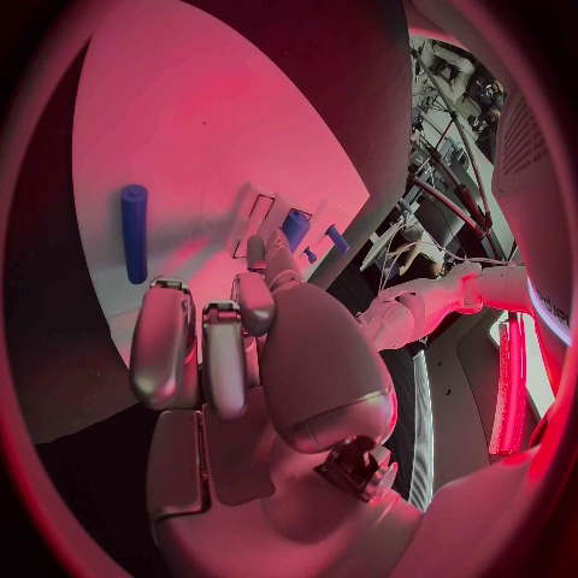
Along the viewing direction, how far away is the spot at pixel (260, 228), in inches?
5.1 in.
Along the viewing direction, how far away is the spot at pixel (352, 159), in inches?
6.5 in.
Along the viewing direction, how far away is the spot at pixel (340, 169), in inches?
6.4 in.
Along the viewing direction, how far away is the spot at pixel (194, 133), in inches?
2.4 in.
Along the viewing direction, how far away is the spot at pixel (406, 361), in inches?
84.2 in.
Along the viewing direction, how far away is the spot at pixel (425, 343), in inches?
90.9 in.
